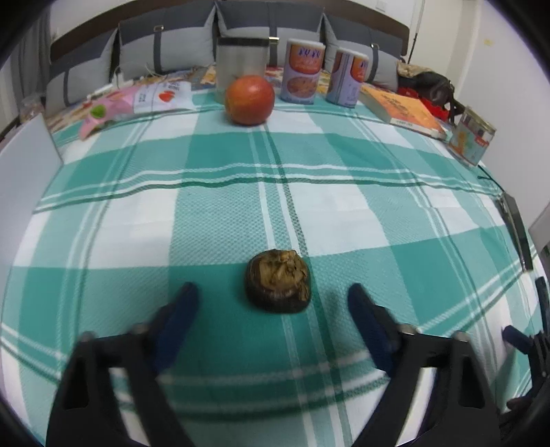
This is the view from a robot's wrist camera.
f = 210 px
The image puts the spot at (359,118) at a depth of thirty-two centimetres.
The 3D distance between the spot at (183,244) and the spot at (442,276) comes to twenty-two centimetres.
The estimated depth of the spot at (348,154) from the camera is twenty-three centimetres.
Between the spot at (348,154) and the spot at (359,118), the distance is fifteen centimetres.
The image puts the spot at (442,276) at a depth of fourteen centimetres.
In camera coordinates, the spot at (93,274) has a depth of twelve centimetres.
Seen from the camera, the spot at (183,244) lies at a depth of fourteen centimetres.
